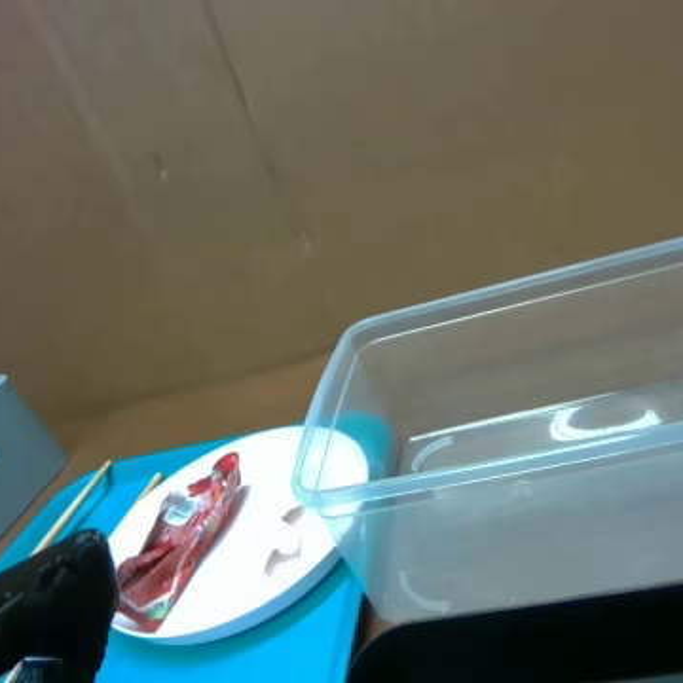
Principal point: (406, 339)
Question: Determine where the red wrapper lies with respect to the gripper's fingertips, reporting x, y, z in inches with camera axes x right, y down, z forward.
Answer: (-6.1, 4.3, 11.2)

